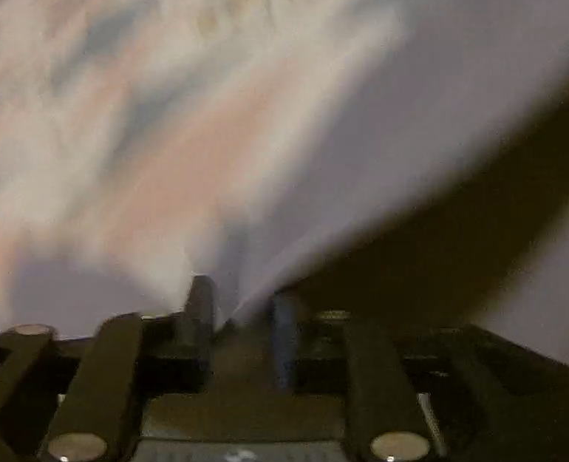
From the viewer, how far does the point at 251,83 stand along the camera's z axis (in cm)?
38.6

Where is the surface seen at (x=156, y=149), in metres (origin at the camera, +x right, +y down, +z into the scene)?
(-0.095, -0.060, 0.398)

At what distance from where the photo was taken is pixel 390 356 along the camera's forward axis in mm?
91

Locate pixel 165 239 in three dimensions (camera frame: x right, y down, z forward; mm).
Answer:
(-71, 6, 328)

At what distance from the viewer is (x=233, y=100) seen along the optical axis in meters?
0.38

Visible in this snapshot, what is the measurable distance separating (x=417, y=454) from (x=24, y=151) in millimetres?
573

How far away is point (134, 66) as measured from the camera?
523mm

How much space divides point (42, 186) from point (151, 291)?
0.786 ft

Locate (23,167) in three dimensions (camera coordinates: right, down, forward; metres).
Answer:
(-0.269, -0.060, 0.520)

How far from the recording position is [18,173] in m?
0.51

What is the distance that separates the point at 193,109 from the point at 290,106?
4.03 inches

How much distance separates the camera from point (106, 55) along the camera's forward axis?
0.59 meters

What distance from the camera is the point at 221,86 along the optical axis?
0.41 meters

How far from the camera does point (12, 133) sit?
0.59 metres

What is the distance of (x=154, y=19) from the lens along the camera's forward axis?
1.848 ft
